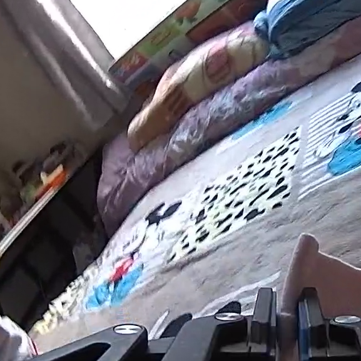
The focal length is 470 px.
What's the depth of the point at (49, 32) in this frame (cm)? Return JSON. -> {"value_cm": 174.2}
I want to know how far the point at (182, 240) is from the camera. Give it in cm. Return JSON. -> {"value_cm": 82.0}
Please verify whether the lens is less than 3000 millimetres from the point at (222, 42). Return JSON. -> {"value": true}
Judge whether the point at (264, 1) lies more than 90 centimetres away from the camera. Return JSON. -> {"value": true}
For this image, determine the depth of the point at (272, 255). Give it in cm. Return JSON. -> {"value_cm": 52.4}
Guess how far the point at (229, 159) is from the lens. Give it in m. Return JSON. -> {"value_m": 1.043}
